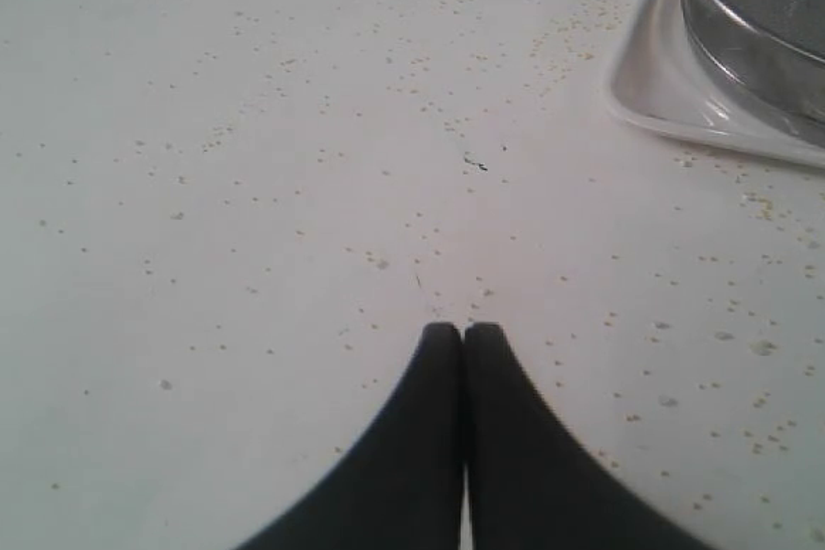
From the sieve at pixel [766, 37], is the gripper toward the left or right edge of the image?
left

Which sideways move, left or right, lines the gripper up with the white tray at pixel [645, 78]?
right

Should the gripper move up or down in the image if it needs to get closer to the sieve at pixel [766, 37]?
up

